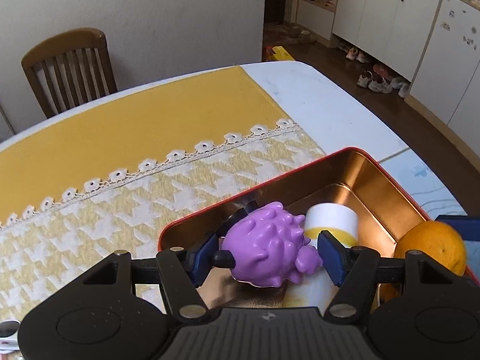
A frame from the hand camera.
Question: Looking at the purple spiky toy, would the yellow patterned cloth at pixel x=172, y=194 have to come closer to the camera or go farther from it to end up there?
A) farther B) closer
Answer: B)

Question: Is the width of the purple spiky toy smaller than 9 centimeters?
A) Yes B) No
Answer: A)

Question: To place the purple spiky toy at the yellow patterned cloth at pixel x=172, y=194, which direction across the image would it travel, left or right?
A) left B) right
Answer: A)

